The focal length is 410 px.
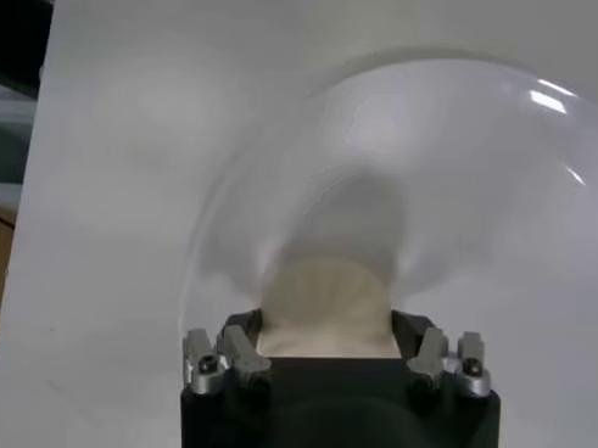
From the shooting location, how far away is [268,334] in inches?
9.26

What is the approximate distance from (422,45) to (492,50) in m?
0.047

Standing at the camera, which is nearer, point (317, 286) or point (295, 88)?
point (317, 286)

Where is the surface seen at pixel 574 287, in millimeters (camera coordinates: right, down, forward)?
(169, 39, 242)

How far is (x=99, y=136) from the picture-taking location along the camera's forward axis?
0.887 feet

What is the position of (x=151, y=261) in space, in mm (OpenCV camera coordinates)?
(-94, 24, 258)

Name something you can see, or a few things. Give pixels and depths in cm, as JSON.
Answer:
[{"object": "baozi", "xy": [327, 304], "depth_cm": 23.7}, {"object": "plate", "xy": [498, 219], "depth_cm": 24.9}]

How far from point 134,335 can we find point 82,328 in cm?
3.4

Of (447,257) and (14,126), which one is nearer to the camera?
(447,257)

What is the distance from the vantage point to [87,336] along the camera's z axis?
25.3 centimetres

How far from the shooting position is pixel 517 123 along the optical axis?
24.8 centimetres

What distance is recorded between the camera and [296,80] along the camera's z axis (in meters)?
0.270

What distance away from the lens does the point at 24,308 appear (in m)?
0.257

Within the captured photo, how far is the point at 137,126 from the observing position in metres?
0.270

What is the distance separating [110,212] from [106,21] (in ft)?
0.440

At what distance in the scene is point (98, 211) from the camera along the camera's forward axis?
264 mm

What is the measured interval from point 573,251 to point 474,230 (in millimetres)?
62
